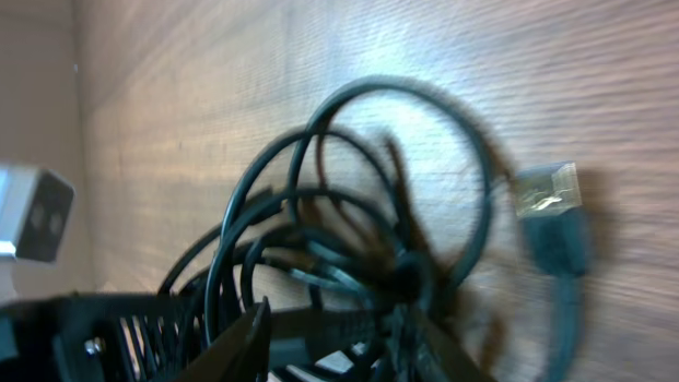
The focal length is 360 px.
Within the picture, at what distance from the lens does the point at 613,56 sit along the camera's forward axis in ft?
0.32

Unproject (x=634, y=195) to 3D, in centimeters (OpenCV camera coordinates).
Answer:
(8.1, 0.1, 9.6)

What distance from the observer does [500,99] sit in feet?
0.39

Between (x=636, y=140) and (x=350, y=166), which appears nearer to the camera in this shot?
(x=636, y=140)

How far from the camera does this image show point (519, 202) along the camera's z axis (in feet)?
0.38

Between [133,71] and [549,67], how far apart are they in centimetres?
42.2

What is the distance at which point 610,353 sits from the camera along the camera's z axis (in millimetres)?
103

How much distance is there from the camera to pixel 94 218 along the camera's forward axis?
0.61 metres

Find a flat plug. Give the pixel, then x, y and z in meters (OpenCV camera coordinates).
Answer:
[548, 191], at (0.064, 0.000, 0.108)

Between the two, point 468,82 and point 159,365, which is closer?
point 468,82

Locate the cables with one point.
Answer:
(319, 235)

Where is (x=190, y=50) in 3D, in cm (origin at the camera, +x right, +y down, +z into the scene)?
(-12.0, -11.4, 28.4)

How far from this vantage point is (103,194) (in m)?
0.55

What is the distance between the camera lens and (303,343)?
12.7 centimetres

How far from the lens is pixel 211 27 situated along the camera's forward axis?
10.13 inches

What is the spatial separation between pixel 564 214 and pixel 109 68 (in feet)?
1.79

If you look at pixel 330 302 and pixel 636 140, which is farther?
pixel 330 302

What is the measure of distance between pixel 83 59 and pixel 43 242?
1.830 ft
